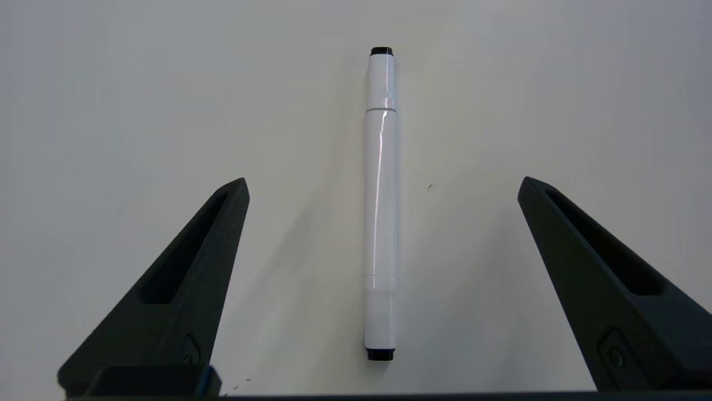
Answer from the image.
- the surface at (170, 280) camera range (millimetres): 81
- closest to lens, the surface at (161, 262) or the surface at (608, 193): surface at (161, 262)
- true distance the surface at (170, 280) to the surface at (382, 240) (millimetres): 103
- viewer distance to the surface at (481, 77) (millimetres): 194
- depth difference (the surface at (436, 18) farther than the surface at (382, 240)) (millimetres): 34
